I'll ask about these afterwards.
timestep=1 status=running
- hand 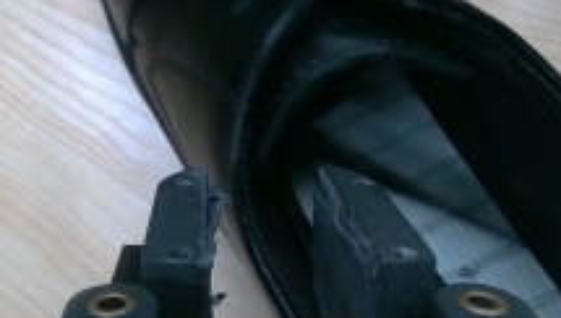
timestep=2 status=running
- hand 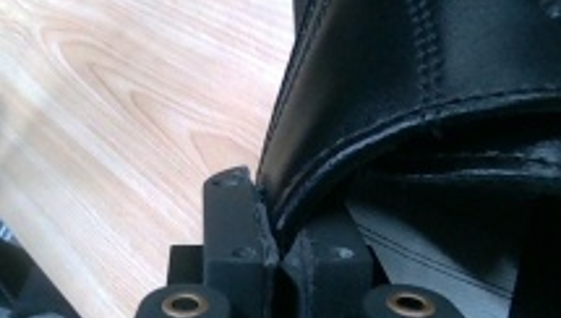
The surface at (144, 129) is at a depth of thirty-four centimetres.
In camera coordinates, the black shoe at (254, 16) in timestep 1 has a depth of eleven centimetres.
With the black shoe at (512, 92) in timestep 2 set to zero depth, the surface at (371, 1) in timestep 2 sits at two centimetres.
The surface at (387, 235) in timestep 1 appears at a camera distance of eight centimetres.
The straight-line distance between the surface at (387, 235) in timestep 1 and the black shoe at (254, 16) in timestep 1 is five centimetres.
